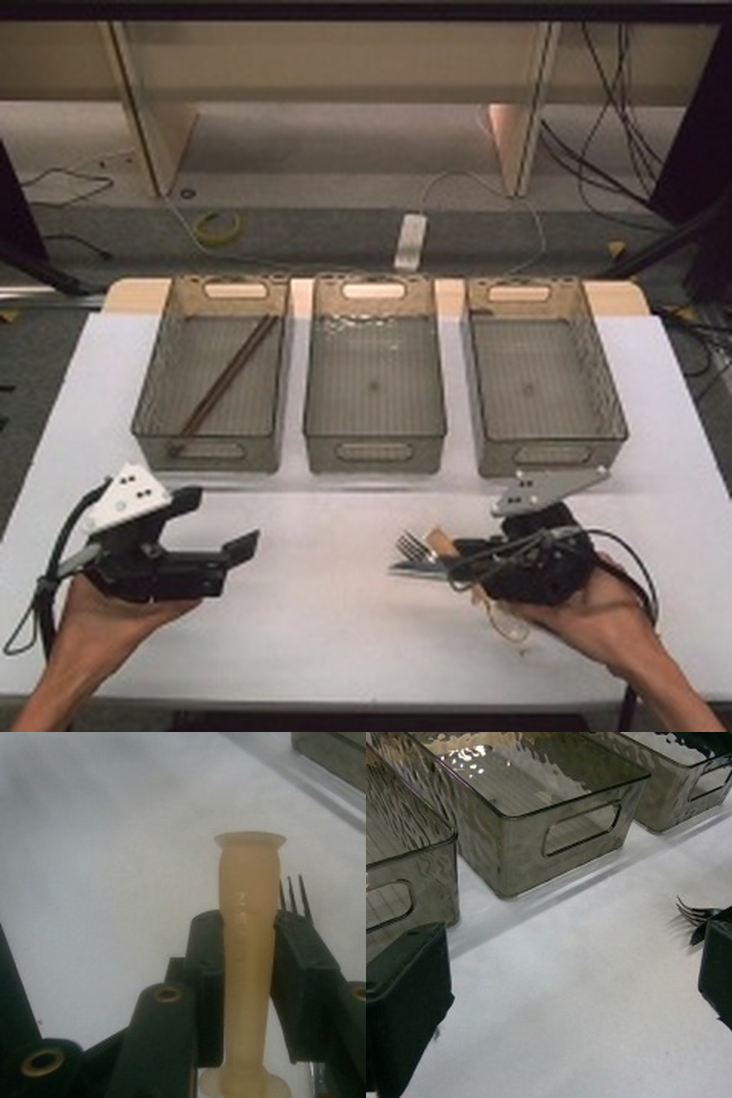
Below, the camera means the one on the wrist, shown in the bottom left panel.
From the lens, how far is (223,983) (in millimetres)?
71

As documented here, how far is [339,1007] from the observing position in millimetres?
64

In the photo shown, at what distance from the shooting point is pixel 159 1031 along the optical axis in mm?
59

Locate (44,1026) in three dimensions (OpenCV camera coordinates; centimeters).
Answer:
(-7.6, 6.2, 20.0)

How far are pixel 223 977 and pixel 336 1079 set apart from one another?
30 mm

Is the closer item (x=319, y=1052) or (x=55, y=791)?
(x=319, y=1052)

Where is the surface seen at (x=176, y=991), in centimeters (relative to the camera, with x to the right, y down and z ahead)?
(-0.1, 1.5, 6.9)

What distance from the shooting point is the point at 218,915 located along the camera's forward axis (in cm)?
9.0

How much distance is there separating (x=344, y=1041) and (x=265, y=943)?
2.9 cm

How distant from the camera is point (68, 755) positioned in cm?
32.7

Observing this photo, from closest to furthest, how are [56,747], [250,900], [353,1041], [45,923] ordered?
[353,1041] → [250,900] → [45,923] → [56,747]

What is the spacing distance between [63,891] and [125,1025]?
0.109 metres

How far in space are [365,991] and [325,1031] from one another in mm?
12

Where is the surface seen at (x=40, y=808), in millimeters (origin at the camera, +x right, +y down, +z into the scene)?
(-117, -89, 300)

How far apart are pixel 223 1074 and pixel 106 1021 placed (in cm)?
12.1

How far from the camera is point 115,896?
9.17 inches

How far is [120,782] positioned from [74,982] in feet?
0.551

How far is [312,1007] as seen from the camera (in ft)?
0.227

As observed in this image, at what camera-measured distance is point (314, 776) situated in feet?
0.782

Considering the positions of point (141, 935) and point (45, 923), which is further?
point (45, 923)

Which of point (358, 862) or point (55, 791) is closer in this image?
point (358, 862)

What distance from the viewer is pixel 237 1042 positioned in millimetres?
84

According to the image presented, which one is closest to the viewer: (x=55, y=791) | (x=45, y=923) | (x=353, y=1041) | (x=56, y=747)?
(x=353, y=1041)
